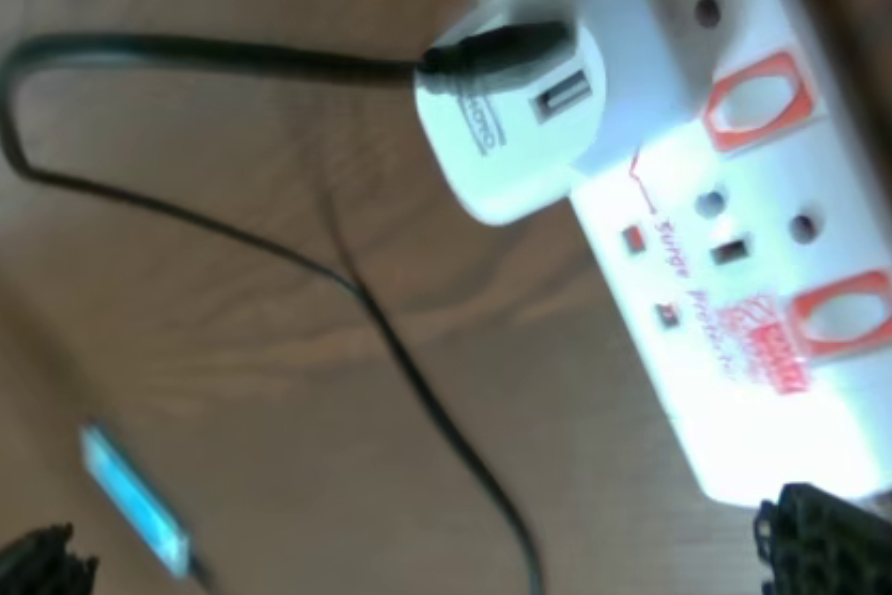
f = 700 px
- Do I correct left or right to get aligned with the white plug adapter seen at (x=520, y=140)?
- To grasp the white plug adapter seen at (x=520, y=140), the jaws have to slide right.
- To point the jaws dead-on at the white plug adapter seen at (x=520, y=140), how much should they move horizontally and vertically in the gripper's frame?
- To center the white plug adapter seen at (x=520, y=140) on the tool axis, the gripper moves 1.1 inches right and 1.5 inches up.
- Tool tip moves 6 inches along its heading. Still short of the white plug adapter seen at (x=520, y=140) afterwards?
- no
